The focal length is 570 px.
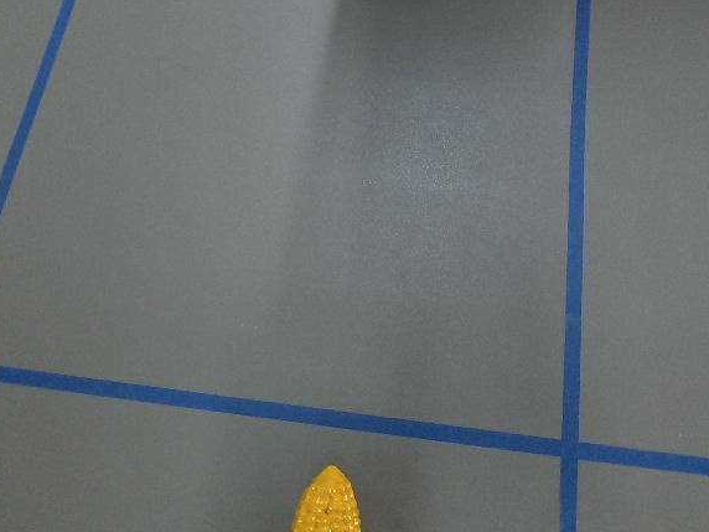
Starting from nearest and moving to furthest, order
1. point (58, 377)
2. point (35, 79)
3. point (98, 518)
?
point (98, 518) < point (58, 377) < point (35, 79)

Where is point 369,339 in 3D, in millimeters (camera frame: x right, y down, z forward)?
(10, 47, 365)

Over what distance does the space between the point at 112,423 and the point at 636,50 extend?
44.1 centimetres

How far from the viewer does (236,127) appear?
1.348 feet

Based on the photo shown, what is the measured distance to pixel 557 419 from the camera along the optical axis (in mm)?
345

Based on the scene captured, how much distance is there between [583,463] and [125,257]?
31.9 cm

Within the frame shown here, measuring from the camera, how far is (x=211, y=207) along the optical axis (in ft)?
1.297

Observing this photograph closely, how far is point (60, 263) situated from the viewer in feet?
1.280

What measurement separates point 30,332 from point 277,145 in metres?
0.206

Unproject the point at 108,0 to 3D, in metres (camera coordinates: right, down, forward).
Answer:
(-0.194, -0.209, 0.449)

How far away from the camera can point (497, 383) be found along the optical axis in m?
0.353

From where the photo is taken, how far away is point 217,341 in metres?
0.370

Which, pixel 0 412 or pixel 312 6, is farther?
pixel 312 6

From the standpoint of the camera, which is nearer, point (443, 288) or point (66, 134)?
point (443, 288)

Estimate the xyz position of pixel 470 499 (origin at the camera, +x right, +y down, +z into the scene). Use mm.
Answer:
(68, 136, 336)

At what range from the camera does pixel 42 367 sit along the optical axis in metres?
0.372

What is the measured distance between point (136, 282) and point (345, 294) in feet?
0.458

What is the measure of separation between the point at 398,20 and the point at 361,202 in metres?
0.150

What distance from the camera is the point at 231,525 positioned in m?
0.340

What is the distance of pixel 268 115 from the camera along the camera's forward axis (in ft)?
1.352

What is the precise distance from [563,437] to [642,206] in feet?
0.529

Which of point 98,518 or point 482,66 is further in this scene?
point 482,66

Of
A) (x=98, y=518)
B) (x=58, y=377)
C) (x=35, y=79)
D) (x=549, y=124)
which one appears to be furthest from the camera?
(x=35, y=79)
